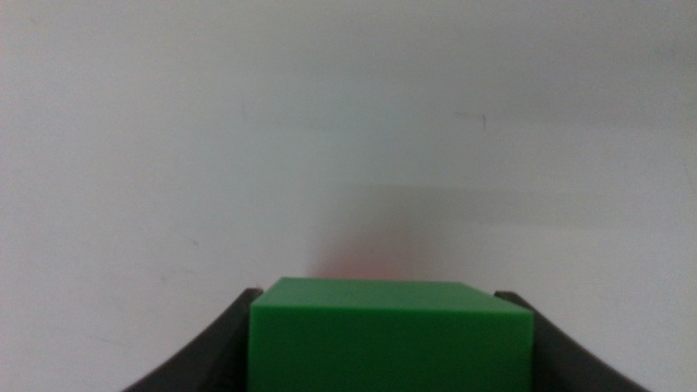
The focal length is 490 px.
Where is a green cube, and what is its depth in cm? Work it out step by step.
Pixel: (350, 335)
Endpoints: (249, 334), (532, 334)
Apparent size = 532 - 249 = 283 px
Actual size: about 5.4 cm
Depth = focal length * actual size / apparent size = 490 * 5.4 / 283 = 9.3 cm
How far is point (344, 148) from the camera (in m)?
0.23
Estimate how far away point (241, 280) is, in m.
0.21
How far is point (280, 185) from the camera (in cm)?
22.1
